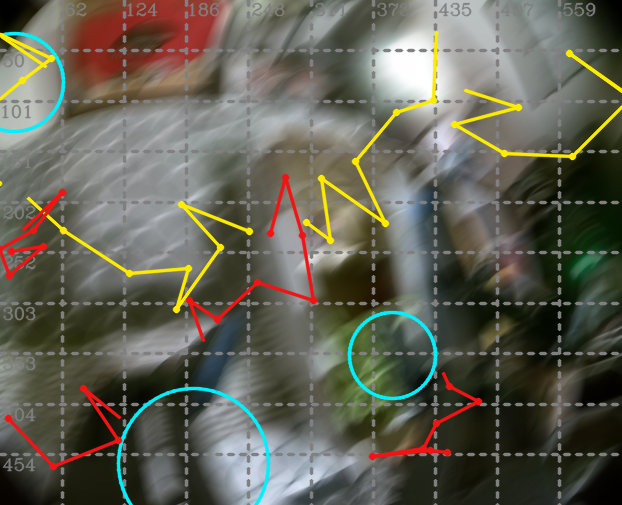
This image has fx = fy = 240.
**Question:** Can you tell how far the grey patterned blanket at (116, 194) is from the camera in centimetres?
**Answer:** 14.8 centimeters.

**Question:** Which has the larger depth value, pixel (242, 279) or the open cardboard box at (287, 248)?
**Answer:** Pixel (242, 279).

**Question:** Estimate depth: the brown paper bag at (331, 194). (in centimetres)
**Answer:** 16.4 centimeters.

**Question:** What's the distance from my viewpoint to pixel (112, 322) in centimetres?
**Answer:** 11.9 centimeters.

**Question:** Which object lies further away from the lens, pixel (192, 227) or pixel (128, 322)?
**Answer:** Pixel (192, 227).

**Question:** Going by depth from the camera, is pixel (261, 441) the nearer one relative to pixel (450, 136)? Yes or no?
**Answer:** Yes.

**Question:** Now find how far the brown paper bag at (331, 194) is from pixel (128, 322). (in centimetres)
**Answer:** 17.0 centimeters.

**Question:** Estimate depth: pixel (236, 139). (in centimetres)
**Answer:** 21.9 centimeters.

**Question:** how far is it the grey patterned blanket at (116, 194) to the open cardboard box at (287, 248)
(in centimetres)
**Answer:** 15.6 centimeters.

